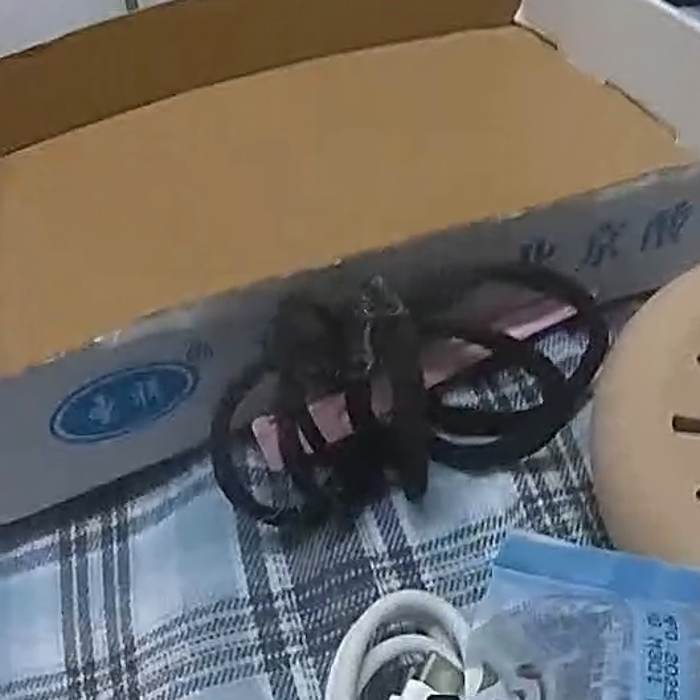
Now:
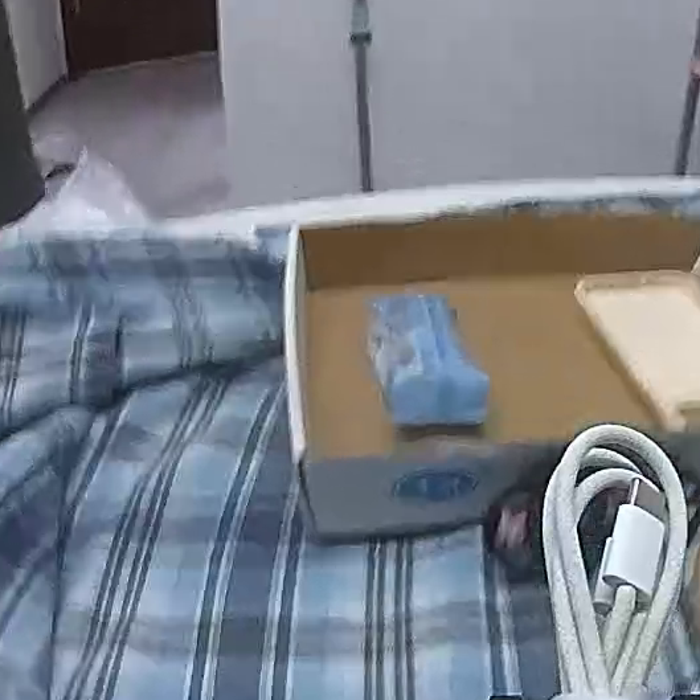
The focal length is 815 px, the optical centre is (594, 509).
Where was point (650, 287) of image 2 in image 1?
[454, 51]
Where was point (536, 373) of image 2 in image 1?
[298, 190]
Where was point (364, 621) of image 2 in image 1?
[66, 668]
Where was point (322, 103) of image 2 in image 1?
out of view
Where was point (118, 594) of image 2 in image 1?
out of view
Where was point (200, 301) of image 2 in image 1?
out of view
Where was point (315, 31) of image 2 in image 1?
out of view
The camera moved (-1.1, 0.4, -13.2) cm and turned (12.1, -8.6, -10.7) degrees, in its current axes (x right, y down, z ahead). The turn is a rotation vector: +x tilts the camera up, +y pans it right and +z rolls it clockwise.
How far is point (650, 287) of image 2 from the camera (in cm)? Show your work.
Same point in image 1: (454, 51)
Lens distortion: too large to triangulate
Estimated depth ≈ 44.5 cm
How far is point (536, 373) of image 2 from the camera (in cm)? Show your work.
Same point in image 1: (298, 190)
Lens distortion: too large to triangulate
Estimated depth ≈ 37.6 cm
